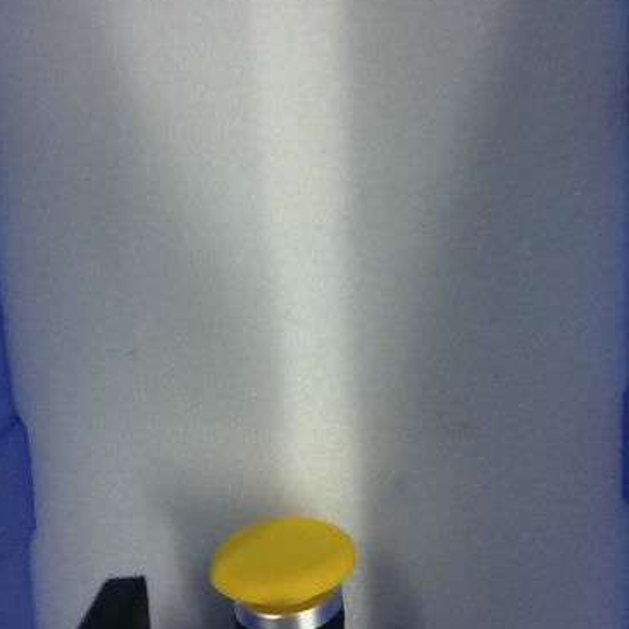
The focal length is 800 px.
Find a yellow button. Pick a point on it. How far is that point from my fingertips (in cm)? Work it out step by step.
Where the fingertips would meet: pixel (388, 593), depth ≈ 16.0 cm
Yellow button: pixel (285, 562), depth ≈ 21.2 cm
Forward = object depth − fingertip depth = 21.2 − 16.0 = 5.2 cm
Right of the fingertips ≈ -2.3 cm
Down from the fingertips ≈ 1.1 cm
Straight-line distance = √(forward² + right² + down²) = √(5.2² + (-2.3)² + 1.1²) = 5.8 cm
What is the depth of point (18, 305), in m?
0.22
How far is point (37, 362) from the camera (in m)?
0.22
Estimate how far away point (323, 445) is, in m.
0.23
